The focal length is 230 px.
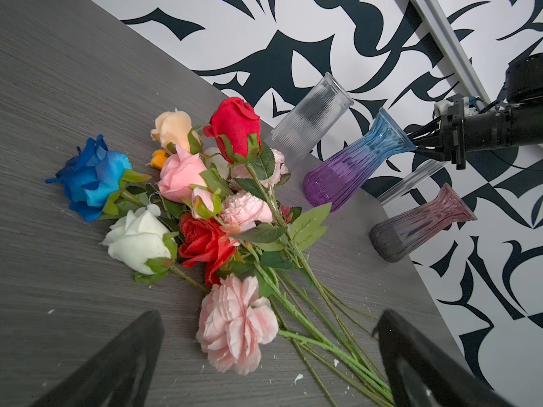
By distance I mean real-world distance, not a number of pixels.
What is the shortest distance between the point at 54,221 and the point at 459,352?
0.846m

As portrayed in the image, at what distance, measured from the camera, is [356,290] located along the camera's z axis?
17.69 inches

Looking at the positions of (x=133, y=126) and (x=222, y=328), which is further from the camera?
(x=133, y=126)

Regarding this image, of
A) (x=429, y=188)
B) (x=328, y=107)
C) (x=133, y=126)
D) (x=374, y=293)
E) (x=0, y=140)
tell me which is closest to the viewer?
(x=0, y=140)

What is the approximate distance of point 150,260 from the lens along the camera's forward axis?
204 millimetres

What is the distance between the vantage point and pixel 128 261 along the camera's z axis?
0.202m

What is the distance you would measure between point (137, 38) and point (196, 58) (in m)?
0.126

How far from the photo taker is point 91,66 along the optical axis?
1.047ft

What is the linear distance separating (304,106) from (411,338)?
1.241ft

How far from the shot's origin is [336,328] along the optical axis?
357 mm

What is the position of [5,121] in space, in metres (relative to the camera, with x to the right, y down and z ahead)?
(-0.257, -0.074, 0.212)

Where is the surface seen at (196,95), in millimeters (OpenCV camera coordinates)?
(-156, -210, 462)

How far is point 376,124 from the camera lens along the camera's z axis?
44.6 centimetres

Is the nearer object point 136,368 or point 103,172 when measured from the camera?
point 136,368

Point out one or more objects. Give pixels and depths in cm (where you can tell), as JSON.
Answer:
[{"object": "clear glass vase", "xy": [314, 116]}, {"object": "flowers", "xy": [214, 211], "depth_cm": 22.5}, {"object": "dark smoky vase", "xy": [419, 226], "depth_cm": 57.0}]

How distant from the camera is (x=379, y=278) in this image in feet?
1.797

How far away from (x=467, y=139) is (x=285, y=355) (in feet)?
1.401

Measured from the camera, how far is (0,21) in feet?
0.861
